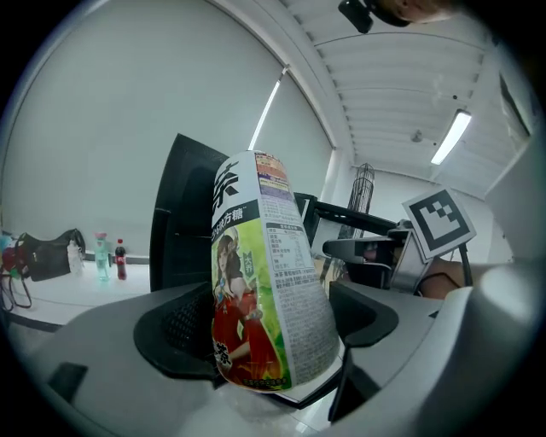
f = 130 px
Q1. Point x=329, y=189: less than 470 cm from camera? Answer in JSON.
A1. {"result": true}

Q2. How far are point x=380, y=229 and point x=378, y=180 from each other (cm)? Answer in JSON.
A2. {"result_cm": 330}

Q3. Kindly provide the distance between point x=208, y=136 and point x=329, y=189. Measure in cm. Answer in JSON.
A3. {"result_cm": 221}

Q4. Compute the depth of point x=230, y=153 in camera coordinates. Measure in cm. Answer in JSON.
A4. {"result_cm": 91}

